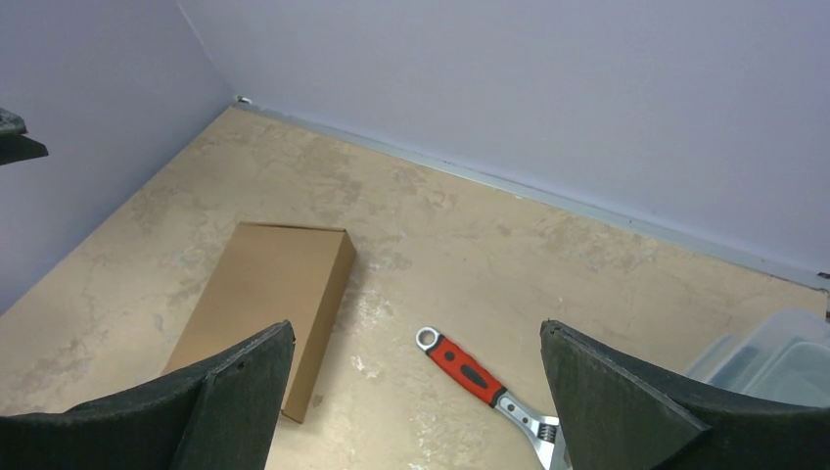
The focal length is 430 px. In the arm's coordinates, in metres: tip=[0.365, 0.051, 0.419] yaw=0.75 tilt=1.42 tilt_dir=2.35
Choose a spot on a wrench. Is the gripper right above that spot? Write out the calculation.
Wrench: pixel (537, 425)
Where the gripper would land: (478, 464)
Error right in the image ~ 0.070 m
Error up in the image ~ 0.037 m
Image right, in the arm's axes = (cos(yaw), sin(yaw)) = (cos(0.75), sin(0.75)) = (0.732, 0.682)
Image up, in the arm's axes = (-sin(yaw), cos(yaw)) = (-0.682, 0.732)
Move = error right * image right + error up * image up = 0.070 * (0.732, 0.682) + 0.037 * (-0.682, 0.732) = (0.026, 0.075) m
New position = tip + move = (0.365, 0.051) + (0.026, 0.075) = (0.391, 0.126) m
Distance to move = sqrt(0.026**2 + 0.075**2) = 0.079 m
Lined up (within 0.02 m)? 0.079 >= 0.02, so no
